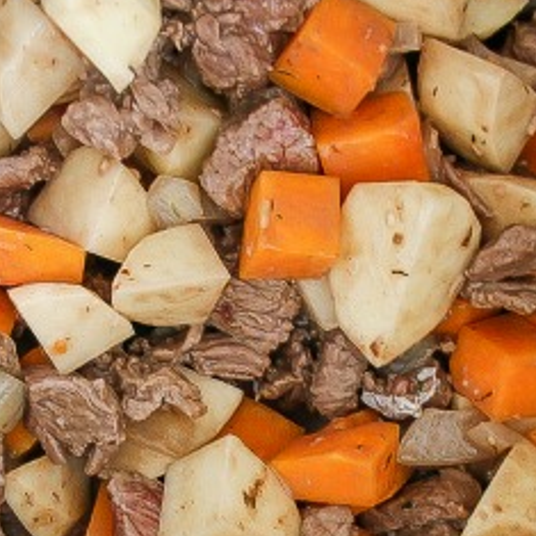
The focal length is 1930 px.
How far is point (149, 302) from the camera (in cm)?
38.0
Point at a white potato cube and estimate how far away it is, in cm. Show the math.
Location: (400, 263)
Edges: (366, 356), (429, 185)
Size in the image = √((429 − 366)² + (356 − 185)²) = 182 px
Actual size ≈ 3.5 cm
Depth = focal length × actual size / size in the image = 1930 × 3.5 / 182 = 37.1 cm
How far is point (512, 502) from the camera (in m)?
0.380
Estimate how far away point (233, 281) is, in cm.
38.6
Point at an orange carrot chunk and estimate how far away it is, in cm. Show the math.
Location: (343, 464)
Edges: (270, 466), (404, 466)
Size in the image = 404 − 270 = 134 px
Actual size ≈ 2.7 cm
Depth = focal length × actual size / size in the image = 1930 × 2.7 / 134 = 38.9 cm
